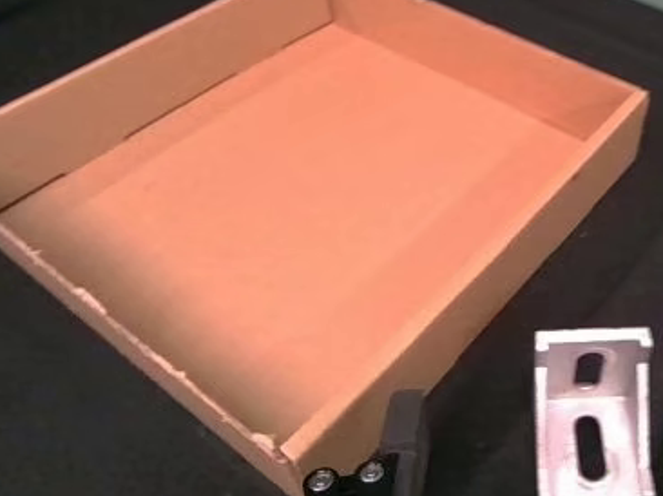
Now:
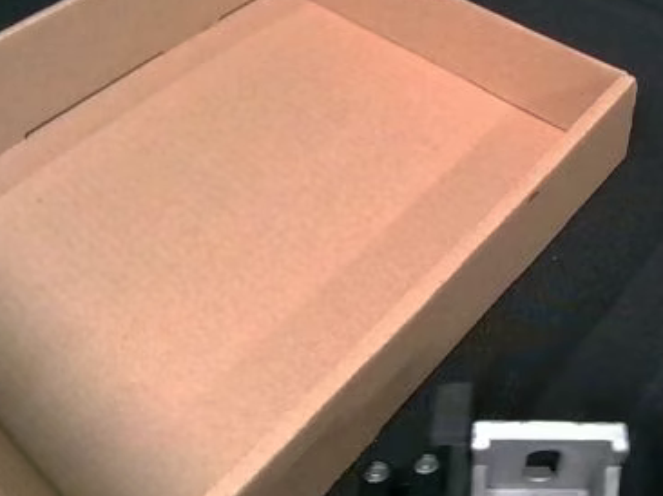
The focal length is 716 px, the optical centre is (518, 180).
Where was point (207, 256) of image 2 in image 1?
[298, 231]
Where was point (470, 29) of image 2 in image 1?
[506, 56]
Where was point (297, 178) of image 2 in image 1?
[366, 172]
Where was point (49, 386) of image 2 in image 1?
[178, 329]
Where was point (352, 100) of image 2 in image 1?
[405, 113]
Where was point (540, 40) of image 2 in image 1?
[568, 64]
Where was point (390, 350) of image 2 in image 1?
[476, 284]
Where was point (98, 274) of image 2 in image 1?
[206, 245]
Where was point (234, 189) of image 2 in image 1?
[314, 180]
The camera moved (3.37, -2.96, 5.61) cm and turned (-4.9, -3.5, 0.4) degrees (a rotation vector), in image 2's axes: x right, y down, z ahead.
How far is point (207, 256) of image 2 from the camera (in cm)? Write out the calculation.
Match in image 1: (298, 231)
Lens distortion: small
With the camera's turn undone = (298, 231) rotated by (4.9, 3.5, -0.4) degrees = (346, 171)
Shift in x = 346 - 207 = 139 px
Pixels from centre = 346 - 518 = -172 px
Depth = (focal length * move right - pixels from centre * move ahead) / shift = (716 * 3.37 - (-172) * 5.61) / 139 = (2412.92 - (-964.92)) / 139 = 3377.84 / 139 = 24.3 cm
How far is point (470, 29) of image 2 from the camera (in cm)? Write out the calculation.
Match in image 1: (506, 56)
Lens distortion: small
With the camera's turn undone = (506, 56) rotated by (4.9, 3.5, -0.4) degrees = (549, -8)
Shift in x = 549 - 470 = 79 px
Pixels from centre = 549 - 518 = 31 px
Depth = (focal length * move right - pixels from centre * move ahead) / shift = (716 * 3.37 - 31 * 5.61) / 79 = (2412.92 - 173.91) / 79 = 2239.01 / 79 = 28.3 cm
